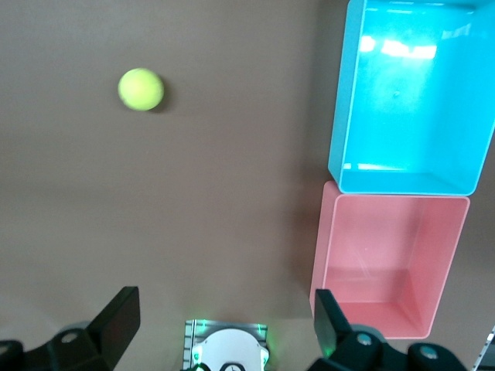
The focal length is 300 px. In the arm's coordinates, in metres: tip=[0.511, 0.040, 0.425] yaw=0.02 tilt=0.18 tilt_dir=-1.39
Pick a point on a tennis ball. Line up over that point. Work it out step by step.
Tennis ball: pixel (140, 85)
Where the gripper would land: (234, 152)
Error right in the image ≈ -0.149 m
Error up in the image ≈ 0.124 m
Image right, in the arm's axes = (cos(yaw), sin(yaw)) = (cos(0.02), sin(0.02)) = (1.000, 0.020)
Image up, in the arm's axes = (-sin(yaw), cos(yaw)) = (-0.020, 1.000)
Move = error right × image right + error up × image up = -0.149 × (1.000, 0.020) + 0.124 × (-0.020, 1.000) = (-0.151, 0.121) m
New position = tip + move = (0.511, 0.040) + (-0.151, 0.121) = (0.360, 0.161) m
Distance to move = √((-0.151)² + 0.121²) = 0.193 m
Lined up before moving (within 0.02 m)? 0.193 ≥ 0.02, so no
